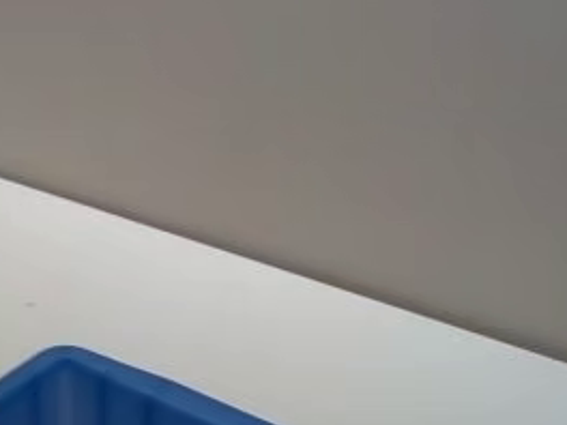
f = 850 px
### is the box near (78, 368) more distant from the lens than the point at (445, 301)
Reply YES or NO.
NO

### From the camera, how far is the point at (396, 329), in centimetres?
53.2 centimetres

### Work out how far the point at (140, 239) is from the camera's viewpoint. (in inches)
23.8 inches

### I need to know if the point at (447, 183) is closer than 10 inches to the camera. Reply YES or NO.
NO

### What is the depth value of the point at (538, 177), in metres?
0.504 metres

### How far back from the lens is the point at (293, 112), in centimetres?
55.7 centimetres

